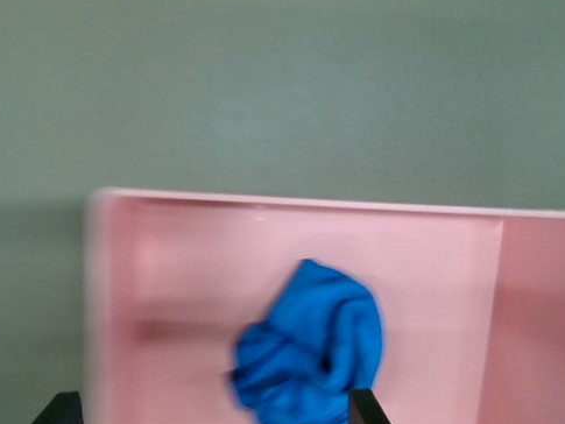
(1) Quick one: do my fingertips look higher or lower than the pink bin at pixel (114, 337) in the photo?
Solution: Lower.
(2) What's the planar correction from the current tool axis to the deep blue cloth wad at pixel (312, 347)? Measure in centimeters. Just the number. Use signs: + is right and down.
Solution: [6, 5]
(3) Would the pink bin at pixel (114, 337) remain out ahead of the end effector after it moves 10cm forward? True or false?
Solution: True.
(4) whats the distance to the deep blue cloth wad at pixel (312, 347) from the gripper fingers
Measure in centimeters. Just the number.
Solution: 20
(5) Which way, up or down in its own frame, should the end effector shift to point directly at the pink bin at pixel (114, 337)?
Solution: down
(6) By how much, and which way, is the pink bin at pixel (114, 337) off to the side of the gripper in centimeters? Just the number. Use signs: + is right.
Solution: -8
